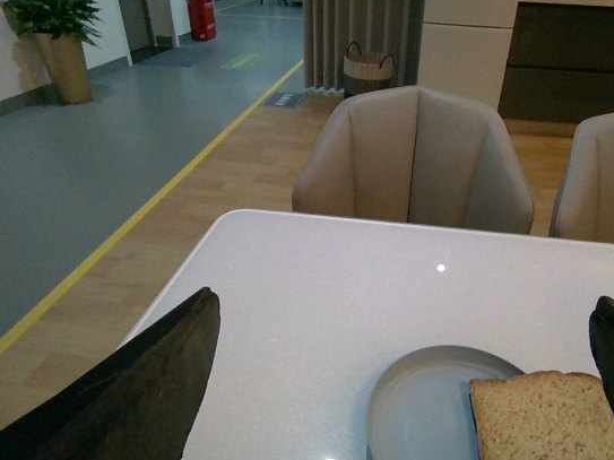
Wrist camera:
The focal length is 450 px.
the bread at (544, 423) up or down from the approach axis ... Down
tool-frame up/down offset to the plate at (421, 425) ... Down by 34.6 cm
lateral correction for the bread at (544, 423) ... Right
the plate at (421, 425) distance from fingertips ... 40.7 cm
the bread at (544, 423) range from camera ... 42.4 cm
